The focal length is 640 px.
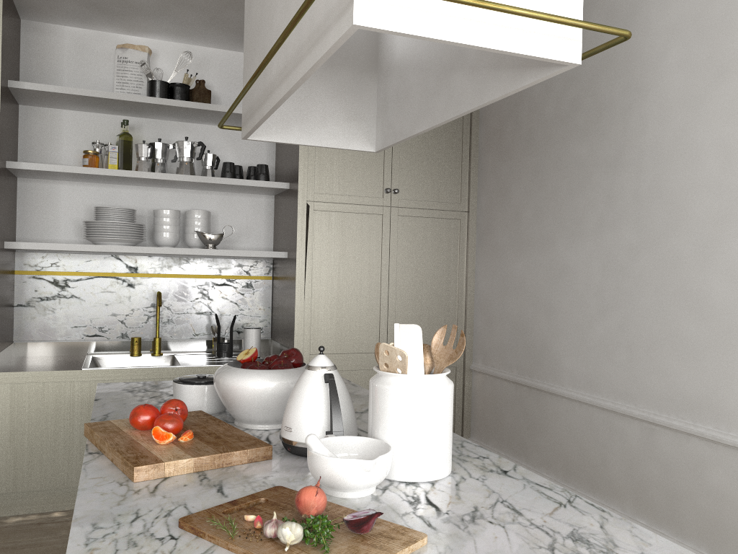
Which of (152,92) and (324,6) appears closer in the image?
(324,6)

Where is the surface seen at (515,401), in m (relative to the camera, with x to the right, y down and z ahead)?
(0.75, 0.63, 3.25)

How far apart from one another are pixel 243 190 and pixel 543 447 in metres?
2.06

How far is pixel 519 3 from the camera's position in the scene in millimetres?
1017

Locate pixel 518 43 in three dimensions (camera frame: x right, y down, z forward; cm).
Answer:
(24, -37, 102)

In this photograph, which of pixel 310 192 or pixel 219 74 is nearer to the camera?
pixel 310 192

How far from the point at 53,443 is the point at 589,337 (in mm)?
2426

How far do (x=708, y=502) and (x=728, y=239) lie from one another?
2.95 ft

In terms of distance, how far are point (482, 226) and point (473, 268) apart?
0.80 feet

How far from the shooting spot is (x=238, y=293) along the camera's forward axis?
3.68 m

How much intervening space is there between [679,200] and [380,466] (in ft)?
5.71

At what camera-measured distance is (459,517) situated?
1068 millimetres

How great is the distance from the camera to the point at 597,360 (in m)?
2.71

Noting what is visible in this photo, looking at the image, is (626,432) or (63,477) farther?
(63,477)

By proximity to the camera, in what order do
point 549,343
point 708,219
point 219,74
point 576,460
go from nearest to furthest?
point 708,219, point 576,460, point 549,343, point 219,74

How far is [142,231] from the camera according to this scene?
3.24 meters

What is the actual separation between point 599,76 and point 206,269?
2251 mm

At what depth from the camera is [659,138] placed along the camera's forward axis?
2420 mm

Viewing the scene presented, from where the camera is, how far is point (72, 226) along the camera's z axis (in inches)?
133

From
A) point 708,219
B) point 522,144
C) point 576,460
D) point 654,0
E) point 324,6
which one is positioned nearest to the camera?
point 324,6

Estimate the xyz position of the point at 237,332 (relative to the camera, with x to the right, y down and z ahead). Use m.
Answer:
(-0.76, 0.32, 3.68)

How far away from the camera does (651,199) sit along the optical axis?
2.45 meters

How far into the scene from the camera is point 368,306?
345 centimetres
